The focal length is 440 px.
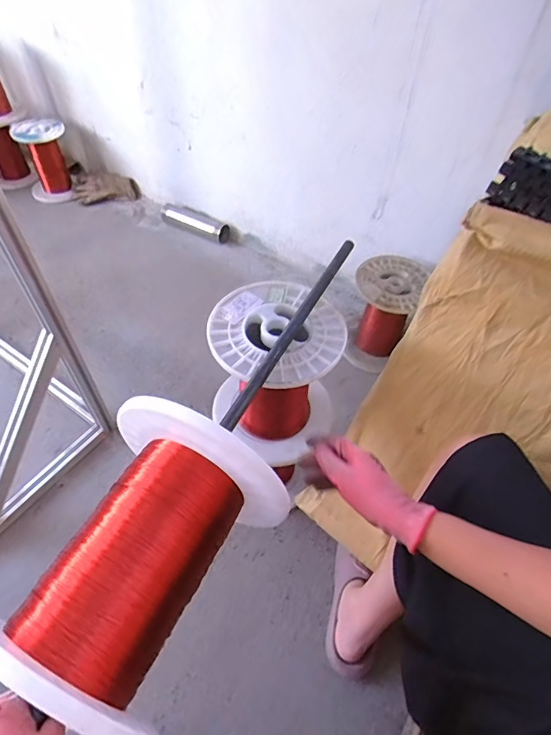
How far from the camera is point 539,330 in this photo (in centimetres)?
57.8

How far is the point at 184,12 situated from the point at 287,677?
144.2cm

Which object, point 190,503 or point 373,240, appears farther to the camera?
point 373,240

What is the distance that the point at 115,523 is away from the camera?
394 millimetres

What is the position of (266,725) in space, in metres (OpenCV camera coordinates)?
(-0.015, 0.572, 0.703)

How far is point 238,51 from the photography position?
1049 millimetres

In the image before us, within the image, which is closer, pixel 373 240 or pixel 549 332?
pixel 549 332

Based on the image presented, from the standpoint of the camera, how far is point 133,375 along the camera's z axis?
110.5 cm

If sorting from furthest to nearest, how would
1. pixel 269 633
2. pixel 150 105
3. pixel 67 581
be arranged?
pixel 150 105 > pixel 269 633 > pixel 67 581

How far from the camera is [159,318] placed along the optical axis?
4.259 feet

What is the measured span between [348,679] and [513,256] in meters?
0.715

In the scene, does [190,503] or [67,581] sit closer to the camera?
[67,581]

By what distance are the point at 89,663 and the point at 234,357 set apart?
379mm

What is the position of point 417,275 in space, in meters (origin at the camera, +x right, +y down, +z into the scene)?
(0.341, -0.220, 1.055)

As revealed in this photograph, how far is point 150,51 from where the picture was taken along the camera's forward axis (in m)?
1.191

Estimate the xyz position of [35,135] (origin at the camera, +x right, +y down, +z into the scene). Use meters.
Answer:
(-0.788, -0.762, 1.443)

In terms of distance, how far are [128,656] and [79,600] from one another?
5.9cm

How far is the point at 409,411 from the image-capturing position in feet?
2.197

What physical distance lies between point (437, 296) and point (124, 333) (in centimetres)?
88.1

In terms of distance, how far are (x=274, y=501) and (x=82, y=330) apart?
0.932m

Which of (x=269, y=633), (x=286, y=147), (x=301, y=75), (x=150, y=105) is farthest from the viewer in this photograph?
(x=150, y=105)

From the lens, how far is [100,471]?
37.79 inches

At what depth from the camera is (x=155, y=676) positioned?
0.723 metres
